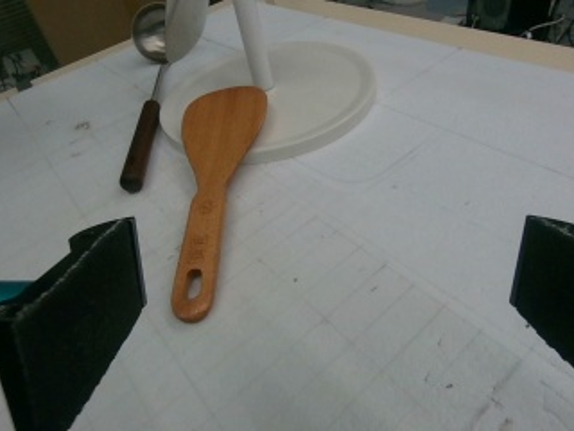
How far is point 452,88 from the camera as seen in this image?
34.2cm

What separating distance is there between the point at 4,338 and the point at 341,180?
245 millimetres

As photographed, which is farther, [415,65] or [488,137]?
[415,65]

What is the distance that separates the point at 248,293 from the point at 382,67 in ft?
0.928

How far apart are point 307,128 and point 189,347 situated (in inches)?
7.52

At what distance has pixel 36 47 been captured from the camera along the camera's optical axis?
2154mm

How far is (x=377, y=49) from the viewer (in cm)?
42.3

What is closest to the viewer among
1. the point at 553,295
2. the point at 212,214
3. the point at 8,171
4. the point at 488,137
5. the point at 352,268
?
the point at 553,295

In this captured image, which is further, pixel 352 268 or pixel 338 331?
pixel 352 268

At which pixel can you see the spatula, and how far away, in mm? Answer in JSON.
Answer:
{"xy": [214, 162], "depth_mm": 292}

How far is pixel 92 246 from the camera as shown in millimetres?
68

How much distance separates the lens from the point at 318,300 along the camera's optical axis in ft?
0.699

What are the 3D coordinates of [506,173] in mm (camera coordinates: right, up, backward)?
(146, 28, -258)

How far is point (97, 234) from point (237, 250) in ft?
0.579

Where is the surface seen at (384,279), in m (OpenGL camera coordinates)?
(0.054, -0.035, -0.215)

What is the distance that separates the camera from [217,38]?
527mm

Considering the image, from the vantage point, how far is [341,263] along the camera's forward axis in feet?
0.748

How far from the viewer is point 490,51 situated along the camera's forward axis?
38.8 centimetres
